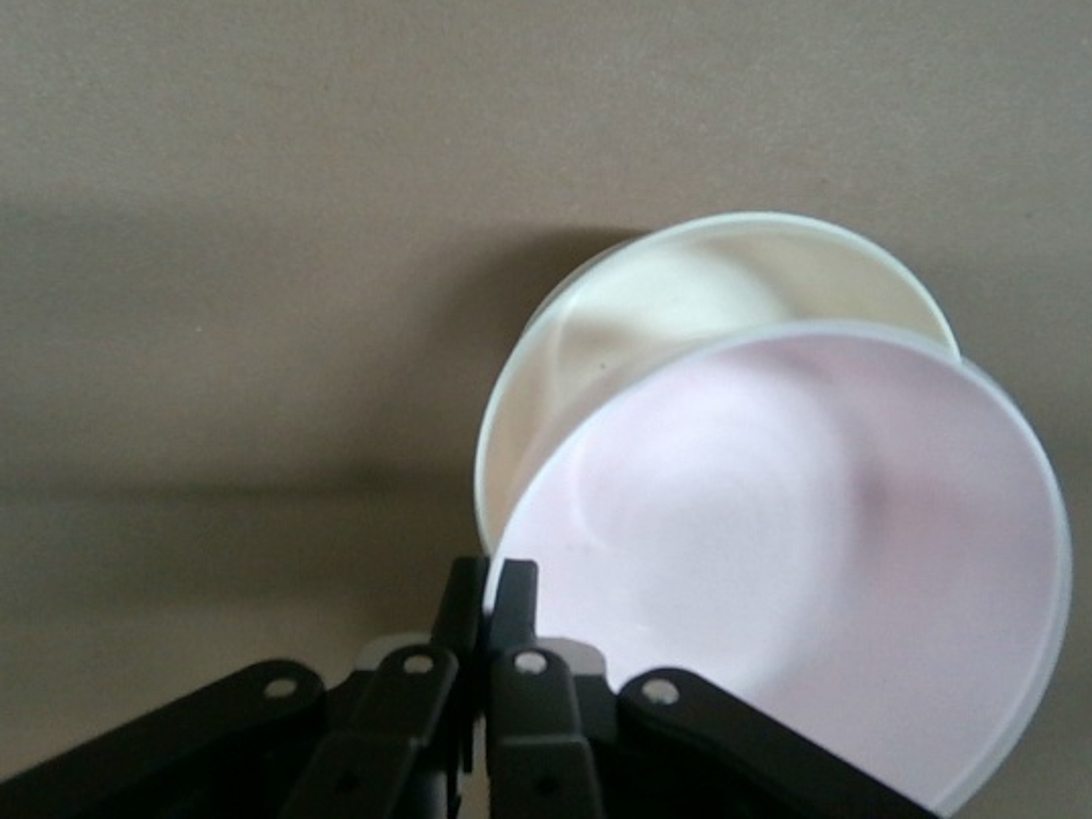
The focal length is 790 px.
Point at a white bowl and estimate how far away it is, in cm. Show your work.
Pixel: (696, 281)
Edge pixels: (479, 429), (892, 256)
Size in the image = √((892 - 479)² + (429 - 256)²) = 448 px
Physical size ≈ 12.7 cm
Depth = focal length · physical size / size in the image = 790 · 12.7 / 448 = 22.4 cm
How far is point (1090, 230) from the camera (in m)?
0.241
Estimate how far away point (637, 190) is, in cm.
21.1
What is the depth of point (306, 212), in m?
0.197
